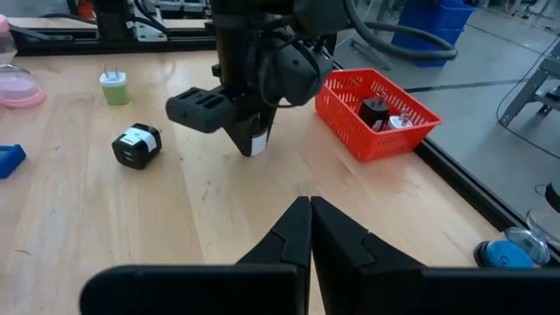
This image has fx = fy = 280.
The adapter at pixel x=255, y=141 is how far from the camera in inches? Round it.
13 inches.
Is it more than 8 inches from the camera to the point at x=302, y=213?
No.
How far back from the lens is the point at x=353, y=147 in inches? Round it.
14 inches.
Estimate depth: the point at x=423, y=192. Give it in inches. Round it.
13 inches.
